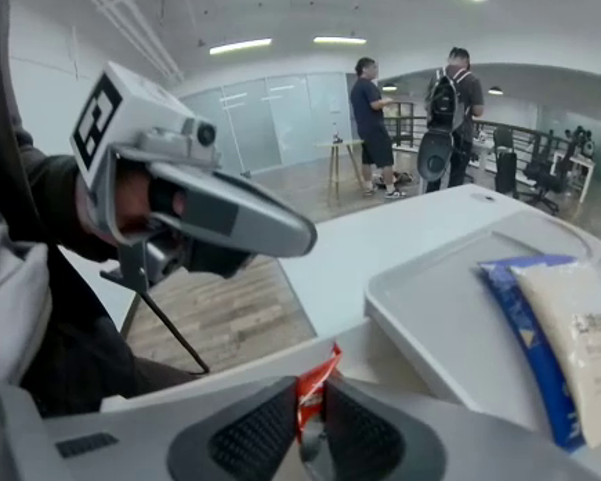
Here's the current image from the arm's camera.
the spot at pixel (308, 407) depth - 9 cm
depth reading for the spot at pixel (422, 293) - 11 cm
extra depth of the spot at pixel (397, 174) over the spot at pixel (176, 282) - 117 cm
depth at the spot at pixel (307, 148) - 562 cm
